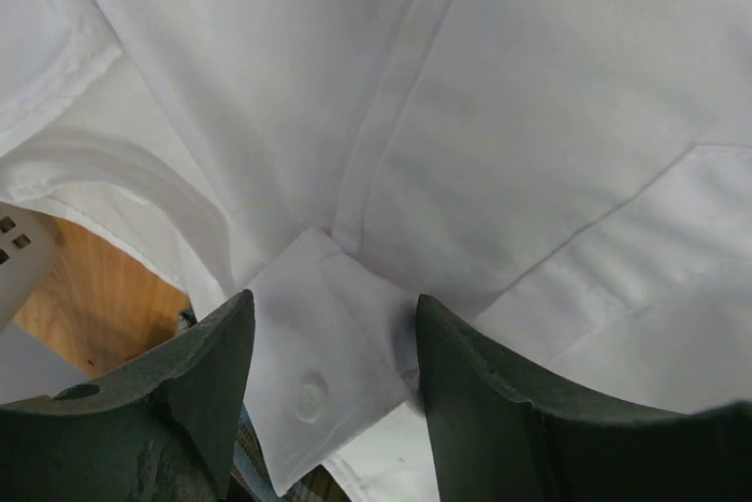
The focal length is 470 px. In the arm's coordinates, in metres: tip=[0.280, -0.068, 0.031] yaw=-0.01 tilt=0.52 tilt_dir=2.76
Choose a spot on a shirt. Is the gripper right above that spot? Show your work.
Shirt: at (345, 147)
Going straight down, the gripper lands at: (335, 302)
Gap right in the image ≈ -0.007 m (measured in the arm's xy plane; from this camera angle, the point appears right of the landing spot)
Gap up in the image ≈ 0.044 m
Image right, in the arm's axes = (cos(yaw), sin(yaw)) = (cos(-0.01), sin(-0.01)) = (1.000, -0.010)
Image up, in the arm's axes = (-sin(yaw), cos(yaw)) = (0.010, 1.000)
Move = gap right × image right + gap up × image up = -0.007 × (1.000, -0.010) + 0.044 × (0.010, 1.000) = (-0.007, 0.044) m
New position = tip + move = (0.280, -0.068) + (-0.007, 0.044) = (0.273, -0.024) m
Length of the move = √((-0.007)² + 0.044²) = 0.045 m
Lined up (within 0.02 m)? 0.045 ≥ 0.02, so no
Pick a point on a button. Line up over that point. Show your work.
Button: at (313, 389)
Going straight down, the gripper lands at: (335, 302)
Gap right in the image ≈ 0.005 m (measured in the arm's xy plane; from this camera angle, the point appears left of the landing spot)
Gap up in the image ≈ -0.013 m
Image right, in the arm's axes = (cos(yaw), sin(yaw)) = (cos(-0.01), sin(-0.01)) = (1.000, -0.010)
Image up, in the arm's axes = (-sin(yaw), cos(yaw)) = (0.010, 1.000)
Move = gap right × image right + gap up × image up = 0.005 × (1.000, -0.010) + (-0.013) × (0.010, 1.000) = (0.005, -0.013) m
New position = tip + move = (0.280, -0.068) + (0.005, -0.013) = (0.285, -0.081) m
Length of the move = √(0.005² + (-0.013)²) = 0.014 m
Lined up before moving (within 0.02 m)? 0.014 < 0.02, so yes
